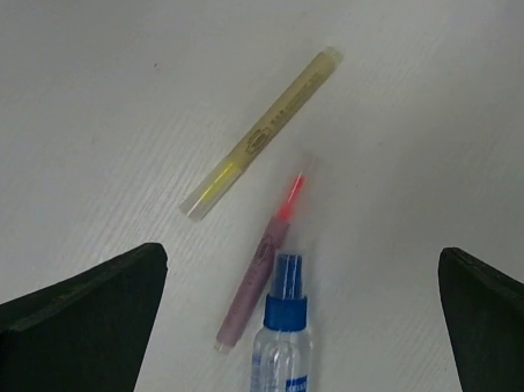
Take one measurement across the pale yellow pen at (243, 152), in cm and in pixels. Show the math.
Physical size ≈ 12.2 cm
Opposite edges: (187, 216), (335, 50)
Size in pixels = √((335 − 187)² + (216 − 50)²) = 222 px
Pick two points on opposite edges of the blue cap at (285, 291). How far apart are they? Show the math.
Physical size ≈ 3.9 cm
Opposite edges: (285, 254), (285, 331)
Size in pixels = 331 − 254 = 77 px
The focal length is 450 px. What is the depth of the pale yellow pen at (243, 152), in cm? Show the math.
Distance from the camera = focal length × physical size / size in pixels = 450 × 12.2 / 222 = 24.7 cm
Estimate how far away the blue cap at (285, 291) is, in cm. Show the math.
Distance from the camera = focal length × physical size / size in pixels = 450 × 3.9 / 77 = 22.8 cm
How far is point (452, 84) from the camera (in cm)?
25.2
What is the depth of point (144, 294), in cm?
13.2
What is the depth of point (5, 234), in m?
0.246
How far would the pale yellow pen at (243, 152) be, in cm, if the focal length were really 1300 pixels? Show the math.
Distance from the camera = focal length × physical size / size in pixels = 1300 × 12.2 / 222 = 71.4 cm
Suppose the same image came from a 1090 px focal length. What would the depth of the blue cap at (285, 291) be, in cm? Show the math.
Distance from the camera = focal length × physical size / size in pixels = 1090 × 3.9 / 77 = 55.2 cm
